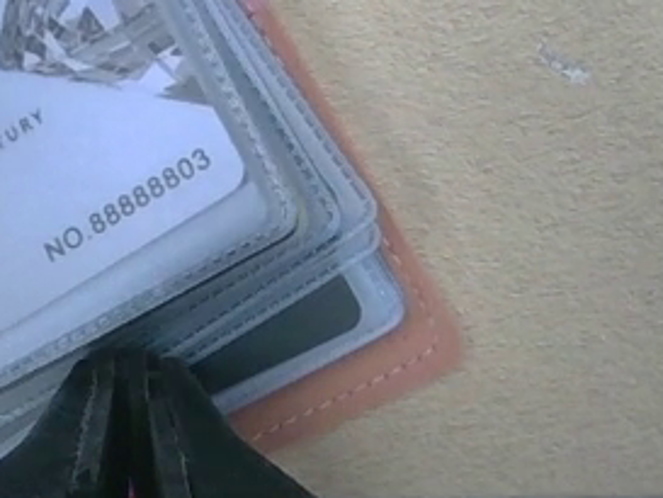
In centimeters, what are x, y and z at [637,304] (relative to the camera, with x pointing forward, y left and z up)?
(15.7, -4.1, -0.7)

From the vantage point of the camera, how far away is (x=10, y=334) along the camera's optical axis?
132mm

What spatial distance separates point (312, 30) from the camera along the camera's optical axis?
15.1 centimetres

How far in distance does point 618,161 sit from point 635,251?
0.042 feet

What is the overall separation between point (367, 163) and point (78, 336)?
49 mm

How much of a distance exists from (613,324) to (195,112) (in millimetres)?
69

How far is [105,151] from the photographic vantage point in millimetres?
129

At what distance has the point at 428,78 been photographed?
0.151 meters

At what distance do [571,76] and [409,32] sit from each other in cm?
2.3

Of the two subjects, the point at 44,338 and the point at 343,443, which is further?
the point at 343,443

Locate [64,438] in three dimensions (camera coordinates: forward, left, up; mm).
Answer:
(105, 27, -19)

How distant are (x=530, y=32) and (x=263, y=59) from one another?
0.120 feet

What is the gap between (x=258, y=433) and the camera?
0.167m

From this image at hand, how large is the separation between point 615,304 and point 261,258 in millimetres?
52

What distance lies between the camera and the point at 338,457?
16.7cm

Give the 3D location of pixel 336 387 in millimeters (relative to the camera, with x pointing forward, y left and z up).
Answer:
(164, 0, -21)

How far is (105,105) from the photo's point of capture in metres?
0.129

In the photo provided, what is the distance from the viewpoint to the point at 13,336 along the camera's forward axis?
0.434ft

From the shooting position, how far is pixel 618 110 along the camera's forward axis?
15.0 centimetres
